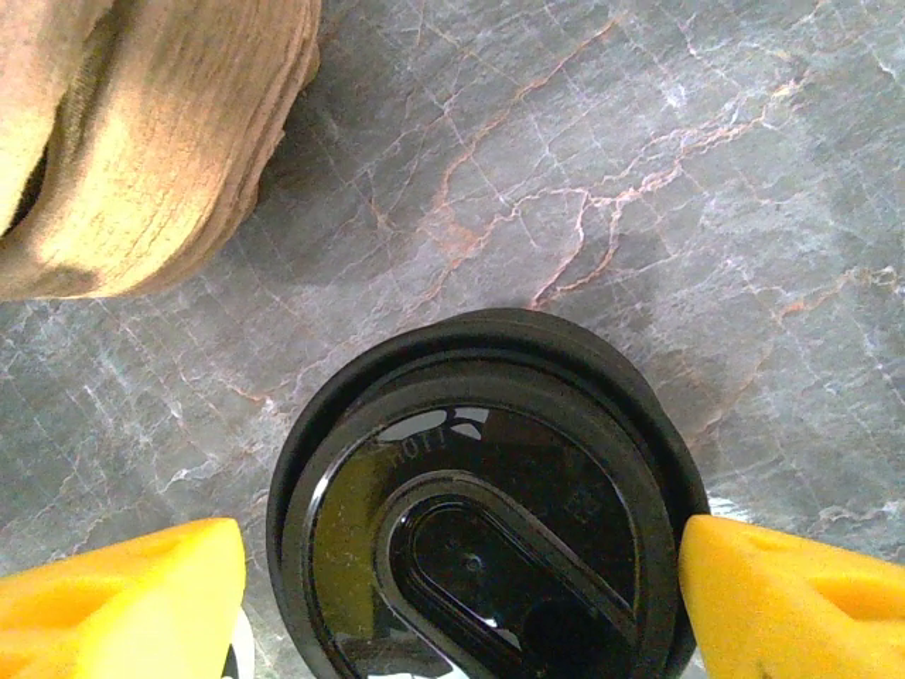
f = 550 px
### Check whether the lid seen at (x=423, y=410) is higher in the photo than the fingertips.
yes

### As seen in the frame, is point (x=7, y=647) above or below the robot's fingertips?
below

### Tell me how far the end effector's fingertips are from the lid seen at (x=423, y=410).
23 millimeters

